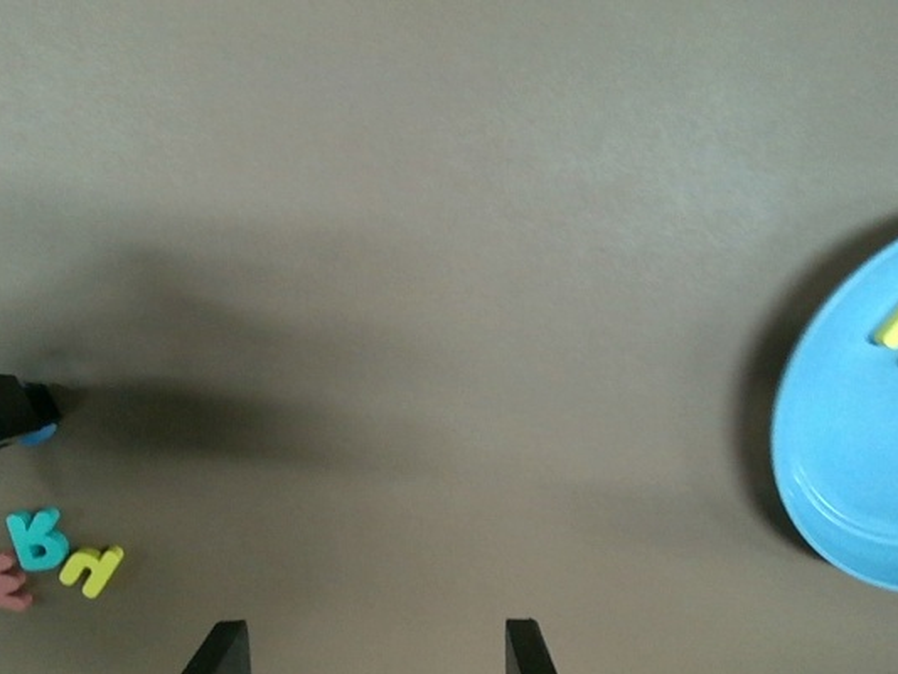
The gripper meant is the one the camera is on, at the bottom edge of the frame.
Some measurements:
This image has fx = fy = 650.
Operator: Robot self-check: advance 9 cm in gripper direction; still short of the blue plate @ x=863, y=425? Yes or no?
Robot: Yes
